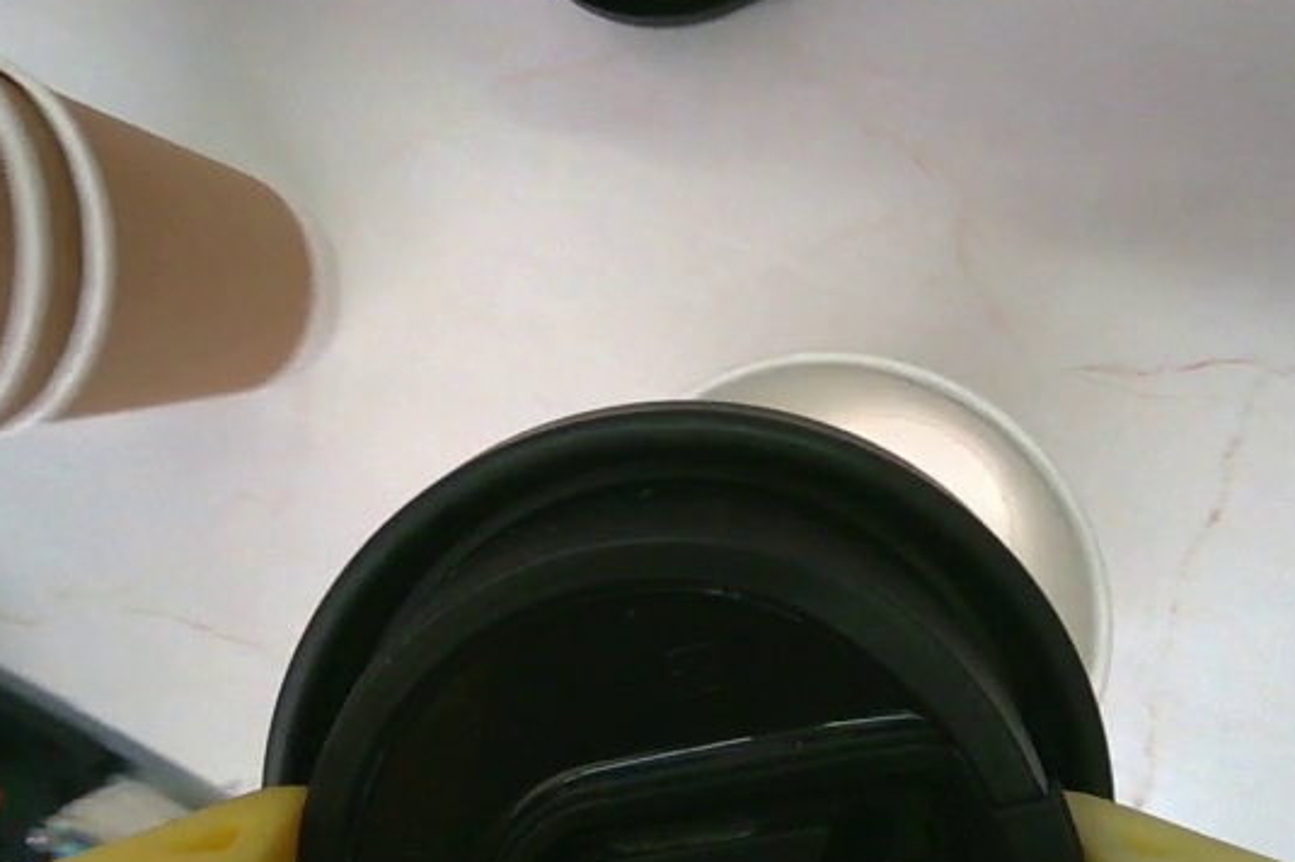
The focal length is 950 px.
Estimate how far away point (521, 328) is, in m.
0.268
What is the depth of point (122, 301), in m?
0.208
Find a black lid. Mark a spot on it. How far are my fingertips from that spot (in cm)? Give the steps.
Where the fingertips would meet: pixel (681, 848), depth ≈ 9.4 cm
Black lid: pixel (686, 800), depth ≈ 8.0 cm
Forward = object depth - fingertip depth = 8.0 - 9.4 = -1.4 cm
Right of the fingertips ≈ 0.0 cm
Down from the fingertips ≈ -0.9 cm
Total distance = sqrt(forward^2 + right^2 + down^2) = sqrt((-1.4)^2 + 0.0^2 + (-0.9)^2) = 1.7 cm
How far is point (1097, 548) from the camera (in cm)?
22.3
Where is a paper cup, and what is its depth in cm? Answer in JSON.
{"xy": [13, 219], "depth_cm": 18.4}
